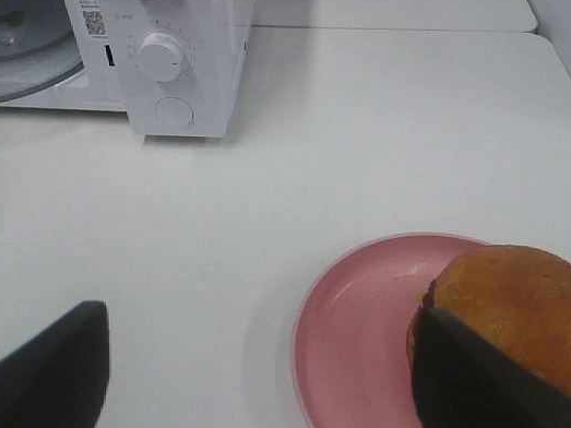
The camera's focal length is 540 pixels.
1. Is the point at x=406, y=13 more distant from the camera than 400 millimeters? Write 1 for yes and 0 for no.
1
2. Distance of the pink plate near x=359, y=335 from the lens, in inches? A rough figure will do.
15 inches
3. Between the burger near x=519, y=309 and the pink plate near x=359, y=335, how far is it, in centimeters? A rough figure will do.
13 centimeters
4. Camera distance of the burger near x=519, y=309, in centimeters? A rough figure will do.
27 centimeters
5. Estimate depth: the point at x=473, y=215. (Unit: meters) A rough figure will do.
0.47 meters
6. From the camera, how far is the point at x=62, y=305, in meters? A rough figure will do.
0.41 meters
